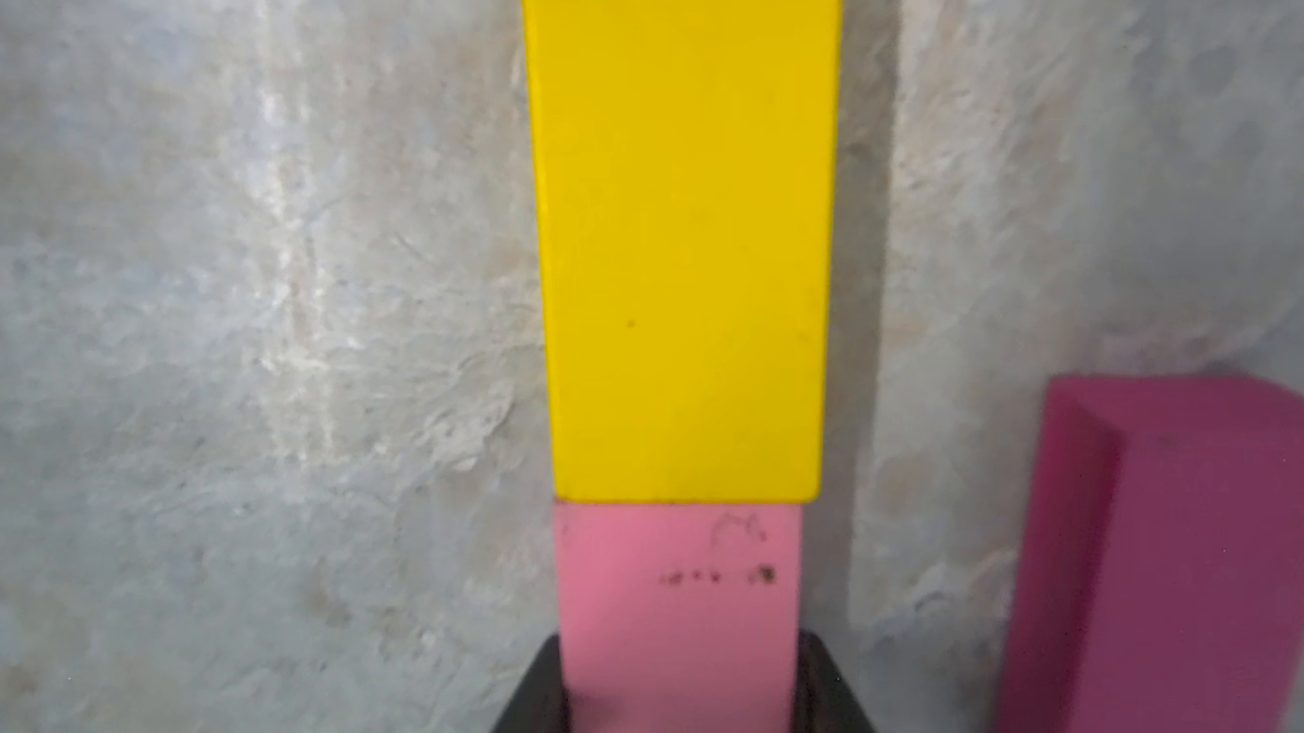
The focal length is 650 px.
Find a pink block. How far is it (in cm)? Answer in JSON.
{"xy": [680, 582], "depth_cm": 7.7}
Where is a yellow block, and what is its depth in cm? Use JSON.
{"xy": [680, 172], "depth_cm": 6.6}
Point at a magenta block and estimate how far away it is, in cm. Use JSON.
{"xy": [1180, 624], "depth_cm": 7.8}
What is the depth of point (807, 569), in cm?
9.4
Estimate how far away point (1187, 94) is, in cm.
8.0
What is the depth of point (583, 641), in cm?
7.9
